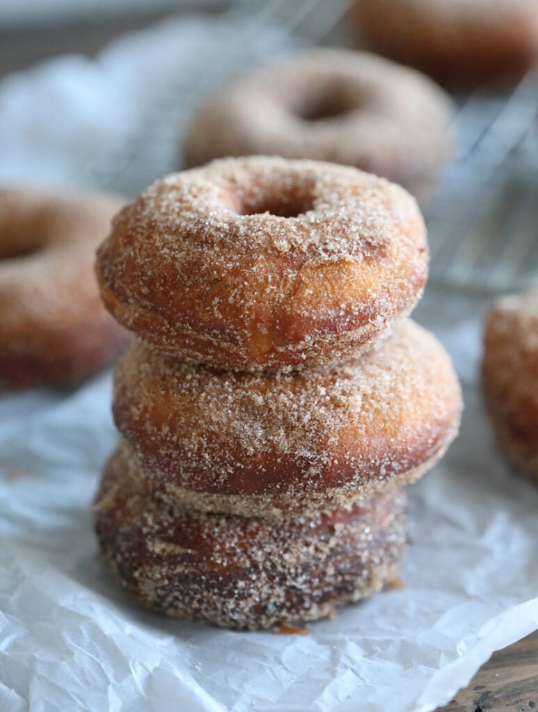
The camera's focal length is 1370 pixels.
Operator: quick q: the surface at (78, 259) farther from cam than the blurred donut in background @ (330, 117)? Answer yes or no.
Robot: no
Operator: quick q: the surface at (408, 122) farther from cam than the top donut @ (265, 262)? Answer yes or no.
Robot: yes
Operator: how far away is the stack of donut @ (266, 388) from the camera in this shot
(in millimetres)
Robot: about 333 mm
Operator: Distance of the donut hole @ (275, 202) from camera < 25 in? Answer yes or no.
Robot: yes
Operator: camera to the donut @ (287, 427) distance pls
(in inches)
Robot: about 13.0 in
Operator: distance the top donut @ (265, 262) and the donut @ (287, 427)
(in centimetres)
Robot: about 4.1 cm
